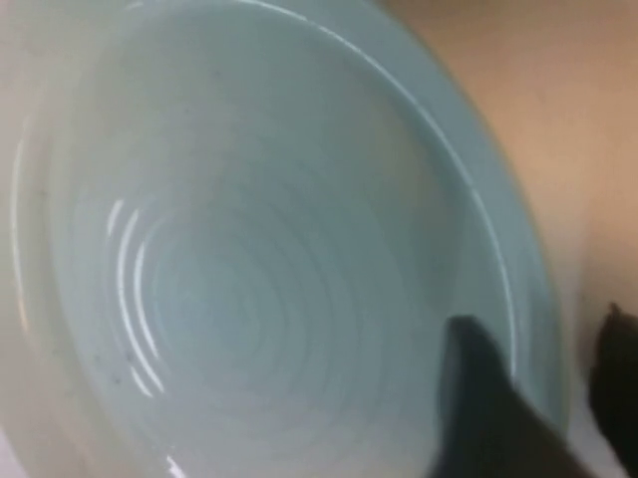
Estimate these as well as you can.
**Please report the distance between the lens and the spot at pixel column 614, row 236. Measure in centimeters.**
Approx. 12.7 centimeters

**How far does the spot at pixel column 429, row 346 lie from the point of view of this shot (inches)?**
Approx. 5.9 inches

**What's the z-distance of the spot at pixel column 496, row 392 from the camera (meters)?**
Approx. 0.082 meters

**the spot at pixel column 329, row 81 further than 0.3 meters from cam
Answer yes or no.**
No

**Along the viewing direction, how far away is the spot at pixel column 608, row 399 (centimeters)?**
Approx. 11.3 centimeters

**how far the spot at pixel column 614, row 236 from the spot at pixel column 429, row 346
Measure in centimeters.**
Approx. 4.9 centimeters

